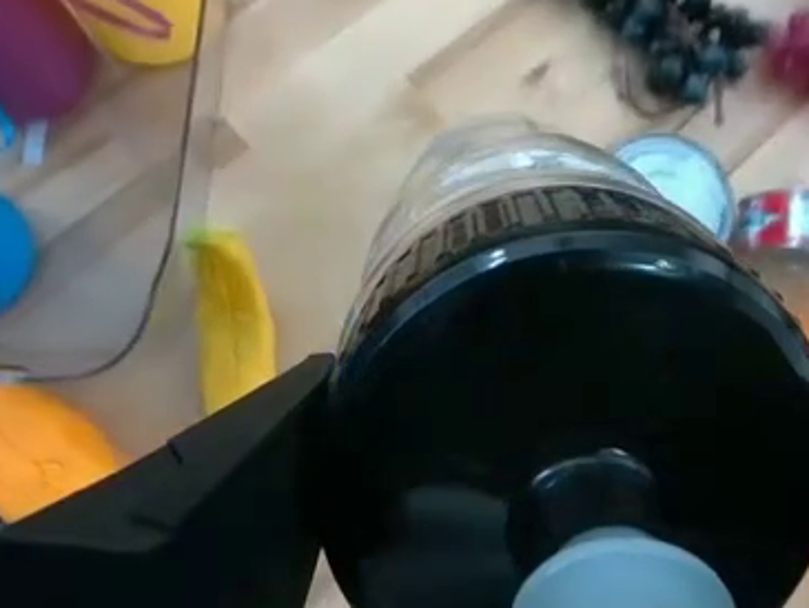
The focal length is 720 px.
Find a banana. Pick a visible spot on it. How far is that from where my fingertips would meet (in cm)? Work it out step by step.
Where the fingertips would meet: at (575, 380), depth ≈ 11.0 cm
Banana: at (233, 320), depth ≈ 35.5 cm
Ahead = object depth - fingertip depth = 35.5 - 11.0 = 24.5 cm
Right of the fingertips ≈ -14.7 cm
Down from the fingertips ≈ 1.3 cm
Distance = √(ahead² + right² + down²) = √(24.5² + (-14.7)² + 1.3²) = 28.6 cm
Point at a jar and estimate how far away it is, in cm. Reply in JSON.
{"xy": [504, 220], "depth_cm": 8.8}
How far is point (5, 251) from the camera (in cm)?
33.6
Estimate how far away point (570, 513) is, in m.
0.07
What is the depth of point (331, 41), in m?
0.42
